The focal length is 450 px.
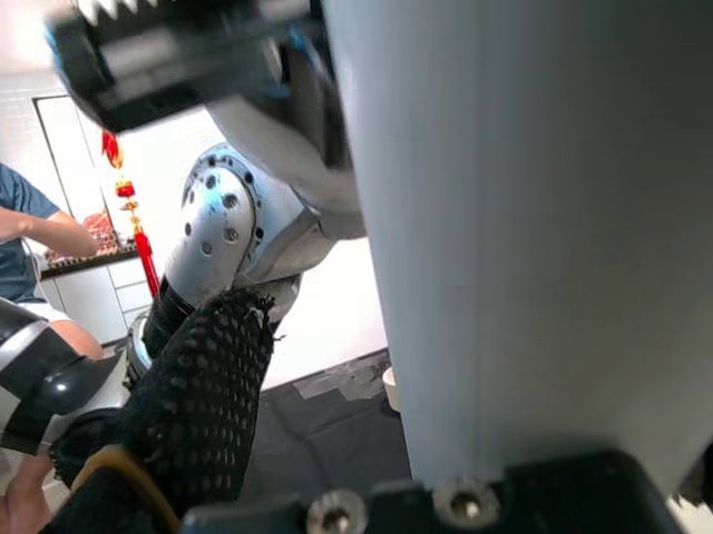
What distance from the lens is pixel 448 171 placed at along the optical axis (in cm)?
5.3

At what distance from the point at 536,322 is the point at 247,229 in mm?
155

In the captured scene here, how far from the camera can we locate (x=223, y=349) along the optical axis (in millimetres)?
82

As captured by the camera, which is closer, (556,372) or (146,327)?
(556,372)

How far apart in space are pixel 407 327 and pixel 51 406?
0.890 ft

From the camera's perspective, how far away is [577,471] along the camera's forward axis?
0.179ft

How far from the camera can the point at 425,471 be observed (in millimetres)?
74

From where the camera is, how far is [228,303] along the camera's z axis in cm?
9.2

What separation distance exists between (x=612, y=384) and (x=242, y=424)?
60mm

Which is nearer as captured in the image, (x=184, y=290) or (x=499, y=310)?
(x=499, y=310)

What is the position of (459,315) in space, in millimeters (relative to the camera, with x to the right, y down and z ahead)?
(13, 7, 60)

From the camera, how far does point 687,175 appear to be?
4.2cm

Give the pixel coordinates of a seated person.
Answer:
(27, 239)

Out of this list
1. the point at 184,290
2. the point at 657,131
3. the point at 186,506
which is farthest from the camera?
the point at 184,290

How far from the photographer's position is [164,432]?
72 millimetres

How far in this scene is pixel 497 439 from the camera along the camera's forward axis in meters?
0.061

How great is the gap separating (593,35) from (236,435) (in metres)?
0.078

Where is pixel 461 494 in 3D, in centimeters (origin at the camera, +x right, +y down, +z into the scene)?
(1.2, 2.8, 5.4)
